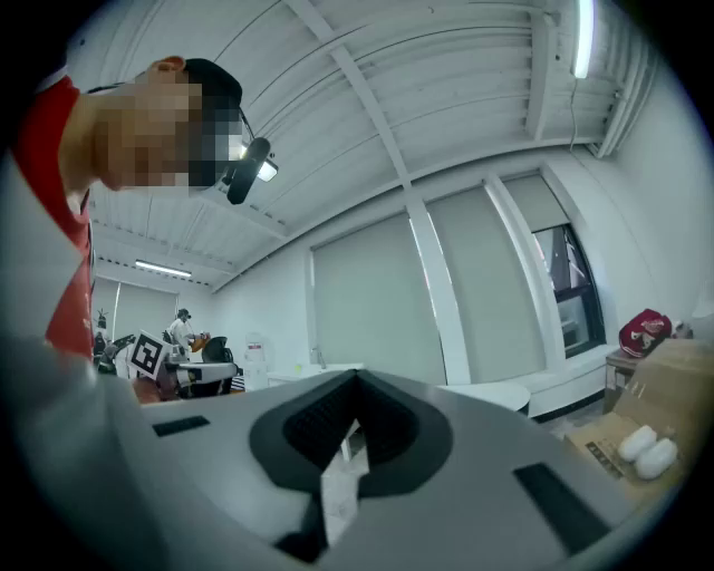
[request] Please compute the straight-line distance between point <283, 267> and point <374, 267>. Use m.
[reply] about 1.513 meters
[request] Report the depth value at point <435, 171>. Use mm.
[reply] about 1574 millimeters
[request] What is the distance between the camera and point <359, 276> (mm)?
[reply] about 2098 millimeters
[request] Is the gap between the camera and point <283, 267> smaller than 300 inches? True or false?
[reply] true
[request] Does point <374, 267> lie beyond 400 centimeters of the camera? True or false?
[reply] false
